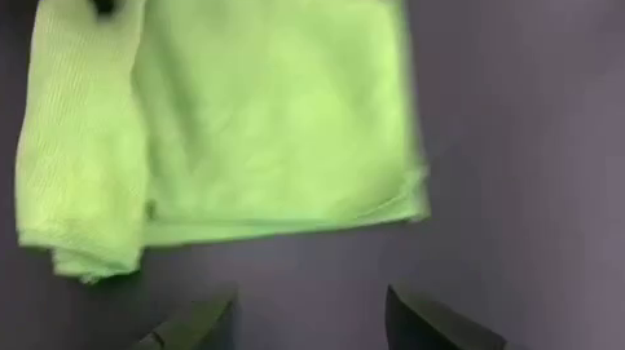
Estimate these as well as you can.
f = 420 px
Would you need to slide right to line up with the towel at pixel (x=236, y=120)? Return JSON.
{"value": false}
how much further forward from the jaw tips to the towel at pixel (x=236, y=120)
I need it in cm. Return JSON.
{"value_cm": 12.7}
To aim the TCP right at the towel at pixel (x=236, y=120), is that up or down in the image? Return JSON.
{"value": "up"}
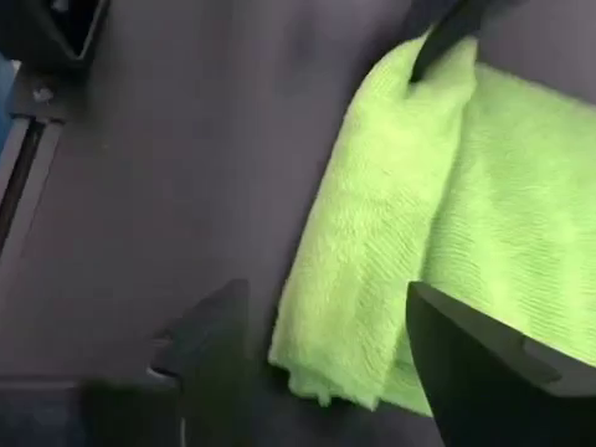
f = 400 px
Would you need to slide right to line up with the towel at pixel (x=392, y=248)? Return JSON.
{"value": true}
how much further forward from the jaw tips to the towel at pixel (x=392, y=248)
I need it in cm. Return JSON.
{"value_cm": 3.5}
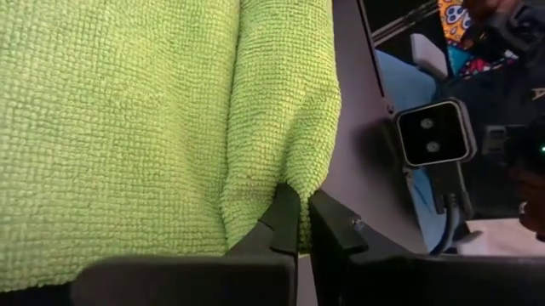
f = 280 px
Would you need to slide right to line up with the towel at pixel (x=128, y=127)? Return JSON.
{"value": false}
